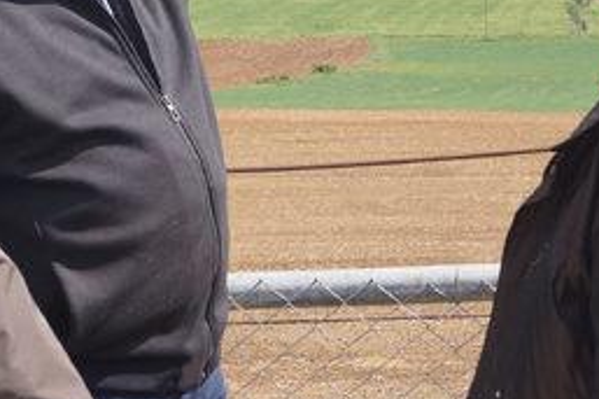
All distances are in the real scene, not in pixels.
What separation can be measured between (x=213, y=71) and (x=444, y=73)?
5.64 meters

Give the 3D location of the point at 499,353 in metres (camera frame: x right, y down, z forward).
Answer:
(0.25, 0.20, 2.47)

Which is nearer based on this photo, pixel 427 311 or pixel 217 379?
pixel 217 379

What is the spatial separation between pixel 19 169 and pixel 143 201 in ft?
0.69

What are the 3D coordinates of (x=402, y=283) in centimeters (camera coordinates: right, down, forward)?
(20, 17, 384)

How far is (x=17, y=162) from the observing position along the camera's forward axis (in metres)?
3.02

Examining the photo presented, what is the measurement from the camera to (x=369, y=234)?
18.7 metres

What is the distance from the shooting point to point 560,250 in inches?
93.1

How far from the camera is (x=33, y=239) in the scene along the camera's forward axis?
3022mm

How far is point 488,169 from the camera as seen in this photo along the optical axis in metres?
22.8

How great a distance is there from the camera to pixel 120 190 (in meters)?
3.06

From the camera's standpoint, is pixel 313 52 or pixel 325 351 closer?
pixel 325 351

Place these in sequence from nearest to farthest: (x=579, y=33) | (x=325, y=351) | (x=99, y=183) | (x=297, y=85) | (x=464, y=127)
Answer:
(x=99, y=183) → (x=325, y=351) → (x=464, y=127) → (x=297, y=85) → (x=579, y=33)

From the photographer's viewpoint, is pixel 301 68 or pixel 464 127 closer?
pixel 464 127

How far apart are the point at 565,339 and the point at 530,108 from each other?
97.6ft

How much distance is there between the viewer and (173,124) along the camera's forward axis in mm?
3161

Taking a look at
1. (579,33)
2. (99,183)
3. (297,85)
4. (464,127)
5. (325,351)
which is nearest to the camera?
(99,183)

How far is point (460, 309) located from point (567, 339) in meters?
10.4

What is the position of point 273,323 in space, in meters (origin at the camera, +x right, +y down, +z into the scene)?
(-0.17, 0.83, 12.81)

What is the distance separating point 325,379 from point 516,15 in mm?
36898

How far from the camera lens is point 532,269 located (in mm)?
2438

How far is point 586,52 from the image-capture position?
40.5 metres

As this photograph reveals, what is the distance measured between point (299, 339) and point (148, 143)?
963 centimetres
